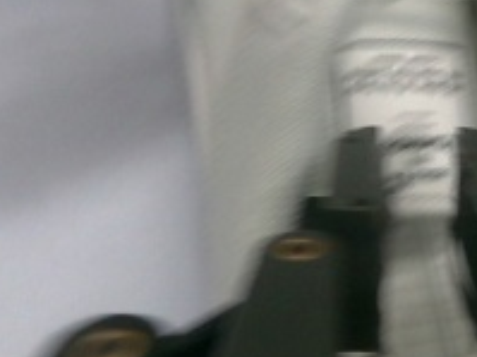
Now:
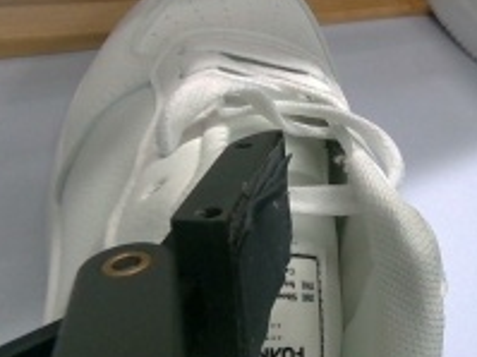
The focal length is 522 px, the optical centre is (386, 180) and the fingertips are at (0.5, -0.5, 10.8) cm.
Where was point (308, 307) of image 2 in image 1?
[453, 98]
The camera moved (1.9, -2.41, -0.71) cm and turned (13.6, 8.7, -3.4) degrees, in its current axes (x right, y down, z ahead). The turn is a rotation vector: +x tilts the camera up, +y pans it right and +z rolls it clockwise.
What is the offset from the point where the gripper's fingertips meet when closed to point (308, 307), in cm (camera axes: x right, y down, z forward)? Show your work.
Same point in image 1: (453, 98)
Lens distortion: small
With the camera's turn undone = (453, 98) rotated by (-13.6, -8.7, 3.4) degrees = (374, 225)
Shift in y = 225 - 307 = -82 px
Pixels from centre = 225 - 180 = 45 px
Depth = (focal length · move down - pixels from centre · move ahead) / shift = (522 · (-2.41) - 45 · (-0.71)) / (-82) = (-1258.02 - (-31.95)) / (-82) = -1226.07 / (-82) = 15.0 cm
Right of the camera = (x - centre x) · depth / focal length = (308 - 386) · 15.0 / 522 = -2.2 cm
Down from the camera = (y - centre y) · depth / focal length = (307 - 180) · 15.0 / 522 = 3.6 cm
From the fingertips = (right, down, depth) - fingertips = (-2.2, 3.6, 15.0) - (0.5, -0.5, 10.8) = (-2.7, 4.1, 4.2) cm
Between the fingers? no
